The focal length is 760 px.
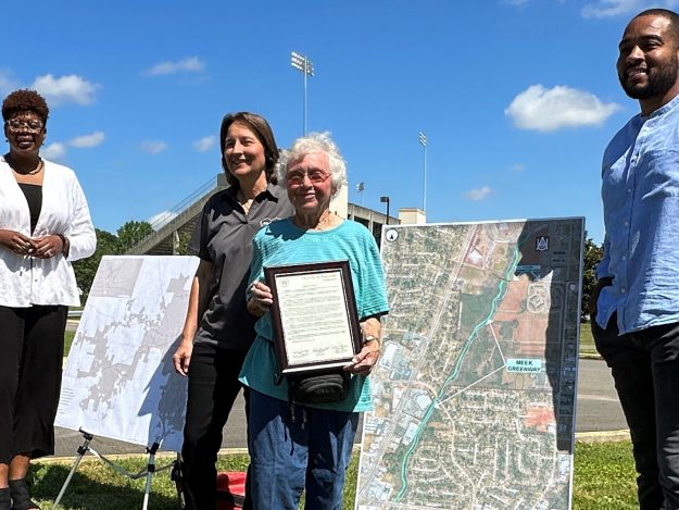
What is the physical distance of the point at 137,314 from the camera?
4.73 metres

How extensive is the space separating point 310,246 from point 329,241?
88 mm

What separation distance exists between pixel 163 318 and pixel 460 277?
1.95 m

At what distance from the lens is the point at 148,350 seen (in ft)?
14.9

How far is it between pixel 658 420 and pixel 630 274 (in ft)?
1.78

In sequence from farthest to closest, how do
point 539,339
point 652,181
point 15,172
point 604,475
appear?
point 604,475, point 15,172, point 539,339, point 652,181

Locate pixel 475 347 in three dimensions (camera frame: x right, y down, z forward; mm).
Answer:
(608, 416, 3401)

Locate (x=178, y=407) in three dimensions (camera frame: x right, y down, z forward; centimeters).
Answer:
(-92, 87, 429)

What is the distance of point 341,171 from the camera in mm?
3454

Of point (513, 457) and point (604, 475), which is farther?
point (604, 475)

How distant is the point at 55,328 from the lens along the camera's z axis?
4618 millimetres

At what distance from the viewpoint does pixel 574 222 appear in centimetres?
329

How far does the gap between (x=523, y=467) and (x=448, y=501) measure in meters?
0.37

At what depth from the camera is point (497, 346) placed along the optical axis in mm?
3358

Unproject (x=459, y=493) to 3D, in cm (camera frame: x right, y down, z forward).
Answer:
(53, 105, 330)

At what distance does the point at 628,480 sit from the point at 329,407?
348 cm

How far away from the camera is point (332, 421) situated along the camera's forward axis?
3.37m

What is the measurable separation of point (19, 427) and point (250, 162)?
2.26m

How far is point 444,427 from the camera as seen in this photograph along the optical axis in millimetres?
3387

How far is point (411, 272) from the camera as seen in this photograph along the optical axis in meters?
3.60

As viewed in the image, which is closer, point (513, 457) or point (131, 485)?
point (513, 457)

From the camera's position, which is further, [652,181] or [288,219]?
[288,219]

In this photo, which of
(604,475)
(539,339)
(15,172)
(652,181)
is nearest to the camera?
(652,181)
